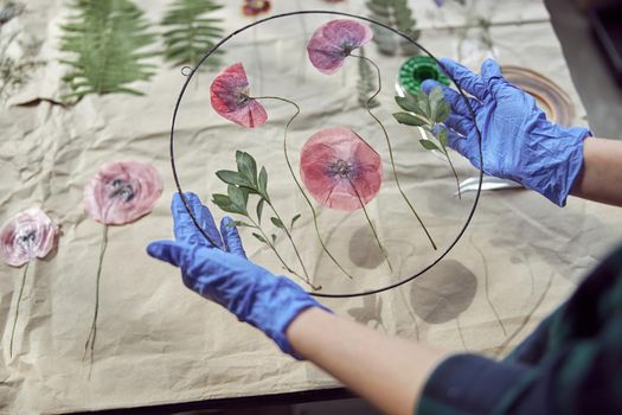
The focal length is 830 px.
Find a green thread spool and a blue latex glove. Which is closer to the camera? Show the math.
Green thread spool: at (419, 74), depth ≈ 97.1 cm
Blue latex glove: at (230, 272), depth ≈ 74.8 cm
Depths: 74.8 < 97.1
Closer: blue latex glove
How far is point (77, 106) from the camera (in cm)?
98.6
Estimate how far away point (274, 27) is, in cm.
102.0
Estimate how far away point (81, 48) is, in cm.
102.3
